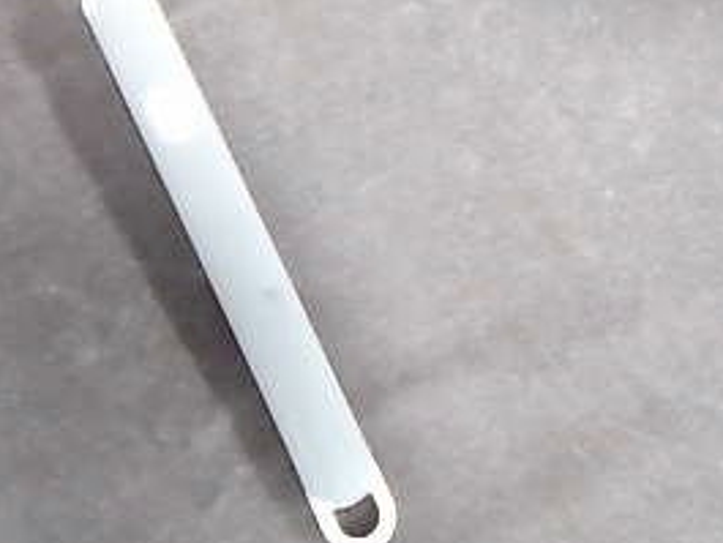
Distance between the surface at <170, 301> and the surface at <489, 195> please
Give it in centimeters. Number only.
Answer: 9
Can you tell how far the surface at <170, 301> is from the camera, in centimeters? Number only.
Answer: 33
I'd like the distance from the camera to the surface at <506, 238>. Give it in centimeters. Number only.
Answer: 34
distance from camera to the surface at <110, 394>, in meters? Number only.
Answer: 0.32
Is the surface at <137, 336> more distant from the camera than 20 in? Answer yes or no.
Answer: no
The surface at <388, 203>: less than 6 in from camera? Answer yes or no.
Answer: no
